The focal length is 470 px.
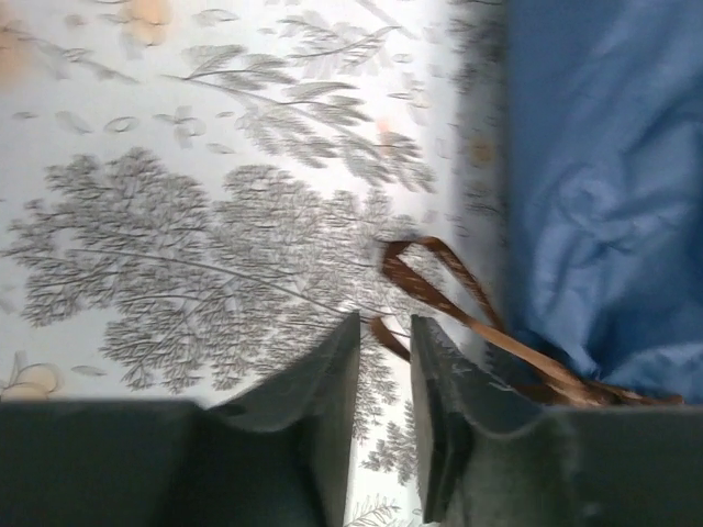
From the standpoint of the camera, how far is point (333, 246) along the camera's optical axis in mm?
184

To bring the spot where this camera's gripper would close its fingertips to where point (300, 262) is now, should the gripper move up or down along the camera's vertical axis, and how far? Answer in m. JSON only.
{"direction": "up", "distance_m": 0.020}

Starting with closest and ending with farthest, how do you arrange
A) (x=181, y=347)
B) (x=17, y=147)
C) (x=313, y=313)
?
(x=17, y=147)
(x=181, y=347)
(x=313, y=313)

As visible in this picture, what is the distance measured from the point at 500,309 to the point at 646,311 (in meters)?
0.069

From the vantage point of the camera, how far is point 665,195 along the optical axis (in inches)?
6.26

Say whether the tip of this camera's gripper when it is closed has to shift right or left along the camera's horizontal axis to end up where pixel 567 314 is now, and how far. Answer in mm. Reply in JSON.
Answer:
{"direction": "right", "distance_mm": 69}

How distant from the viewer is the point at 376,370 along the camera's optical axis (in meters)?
0.195

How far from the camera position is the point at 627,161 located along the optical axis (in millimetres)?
161

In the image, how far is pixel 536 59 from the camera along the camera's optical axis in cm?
16.8

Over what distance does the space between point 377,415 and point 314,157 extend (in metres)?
0.107

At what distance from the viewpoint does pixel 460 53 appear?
0.700 feet

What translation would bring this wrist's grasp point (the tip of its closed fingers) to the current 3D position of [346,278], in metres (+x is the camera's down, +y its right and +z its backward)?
(-0.014, -0.013, -0.039)

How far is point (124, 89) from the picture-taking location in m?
0.149

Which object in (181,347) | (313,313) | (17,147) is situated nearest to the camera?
(17,147)

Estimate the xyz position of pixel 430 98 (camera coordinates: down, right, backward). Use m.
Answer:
(-0.073, 0.035, -0.206)

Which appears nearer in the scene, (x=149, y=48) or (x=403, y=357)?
(x=149, y=48)

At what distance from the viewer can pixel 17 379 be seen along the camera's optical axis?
0.138 m

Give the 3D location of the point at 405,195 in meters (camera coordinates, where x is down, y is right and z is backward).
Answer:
(-0.029, 0.024, -0.200)

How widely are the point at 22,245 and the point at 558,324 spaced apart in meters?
0.174

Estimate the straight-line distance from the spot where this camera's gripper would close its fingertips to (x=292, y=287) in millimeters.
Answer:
45

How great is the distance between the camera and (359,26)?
0.616ft

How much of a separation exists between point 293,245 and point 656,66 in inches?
5.59

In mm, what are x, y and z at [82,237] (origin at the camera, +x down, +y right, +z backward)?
(-7, -78, -145)

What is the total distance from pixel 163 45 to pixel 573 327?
0.563 feet

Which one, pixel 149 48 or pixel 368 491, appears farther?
pixel 368 491

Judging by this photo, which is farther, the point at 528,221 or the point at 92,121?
the point at 528,221

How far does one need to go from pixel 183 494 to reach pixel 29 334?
11.5cm
